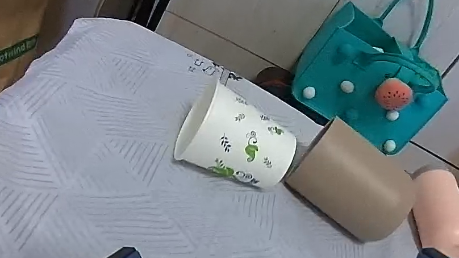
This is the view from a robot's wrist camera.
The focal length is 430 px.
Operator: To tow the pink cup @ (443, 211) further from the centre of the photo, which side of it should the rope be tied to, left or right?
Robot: Right
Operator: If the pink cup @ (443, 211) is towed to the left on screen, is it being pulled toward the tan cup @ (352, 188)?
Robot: Yes
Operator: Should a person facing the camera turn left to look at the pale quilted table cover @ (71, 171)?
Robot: No
